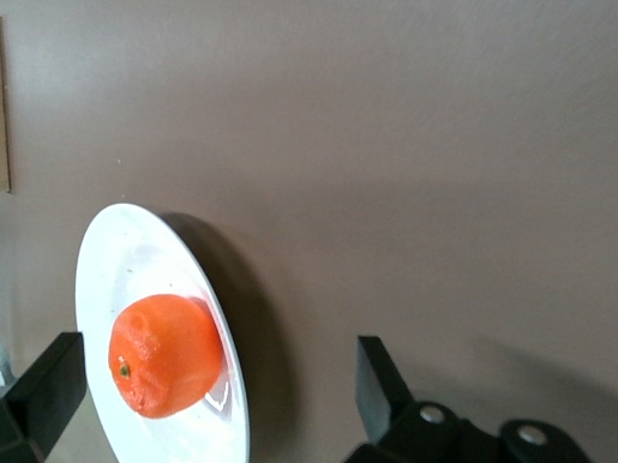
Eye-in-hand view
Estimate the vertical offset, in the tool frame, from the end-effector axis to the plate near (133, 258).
down by 1.1 inches
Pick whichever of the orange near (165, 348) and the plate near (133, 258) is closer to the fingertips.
the orange
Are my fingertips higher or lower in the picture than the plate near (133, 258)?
lower
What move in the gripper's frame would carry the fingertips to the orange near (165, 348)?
left by 1.6 inches, down by 2.1 inches and forward by 4.0 inches
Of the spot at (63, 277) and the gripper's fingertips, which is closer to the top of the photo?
the spot at (63, 277)
